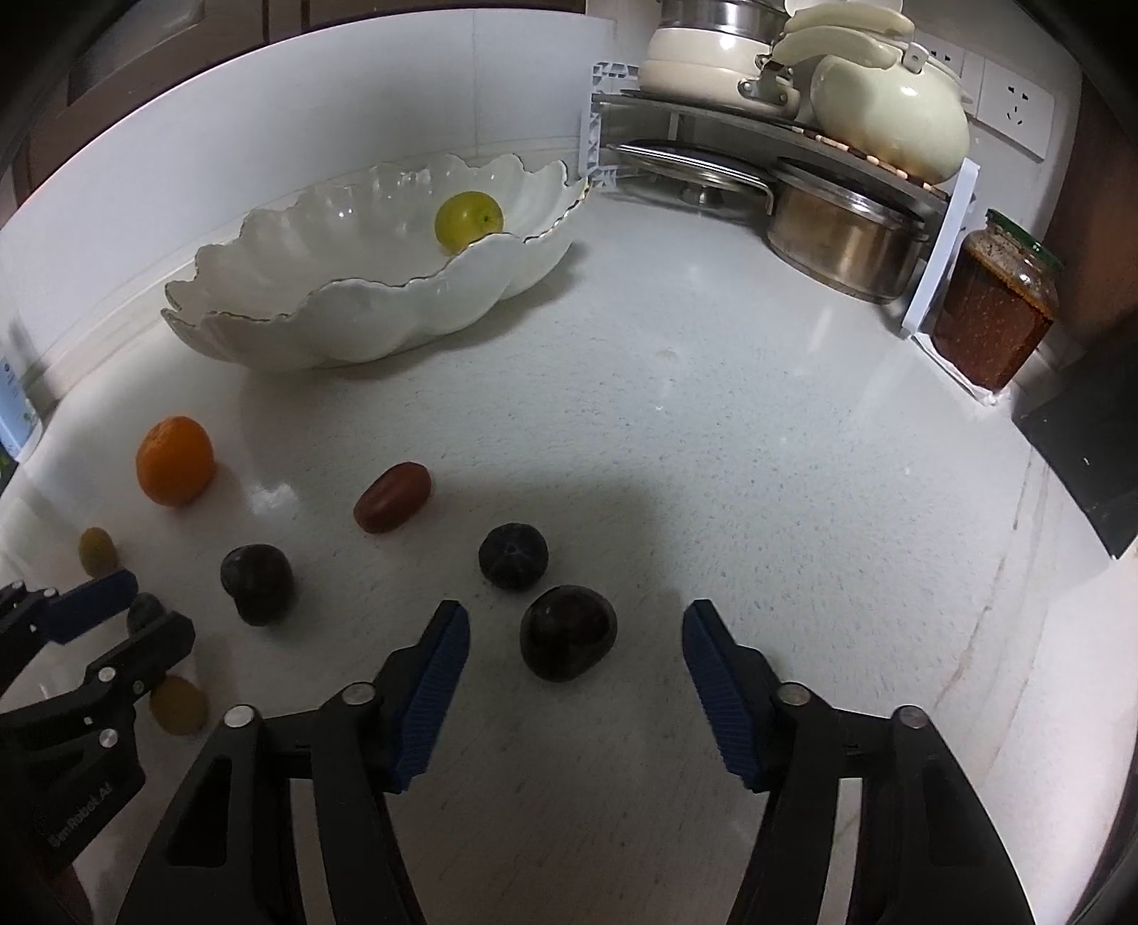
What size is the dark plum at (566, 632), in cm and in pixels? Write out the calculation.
Physical size: about 2.4 cm
Edge pixels: (537, 598), (594, 665)
Size in pixels = sqrt((594 - 537)^2 + (665 - 598)^2) = 88 px
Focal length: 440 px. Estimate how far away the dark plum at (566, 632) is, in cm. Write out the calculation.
Distance from the camera = focal length * physical size / size in pixels = 440 * 2.4 / 88 = 12.0 cm
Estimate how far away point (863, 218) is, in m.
0.244
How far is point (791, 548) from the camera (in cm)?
15.3
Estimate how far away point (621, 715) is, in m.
0.116
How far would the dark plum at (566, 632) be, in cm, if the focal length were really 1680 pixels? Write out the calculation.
Distance from the camera = focal length * physical size / size in pixels = 1680 * 2.4 / 88 = 45.8 cm
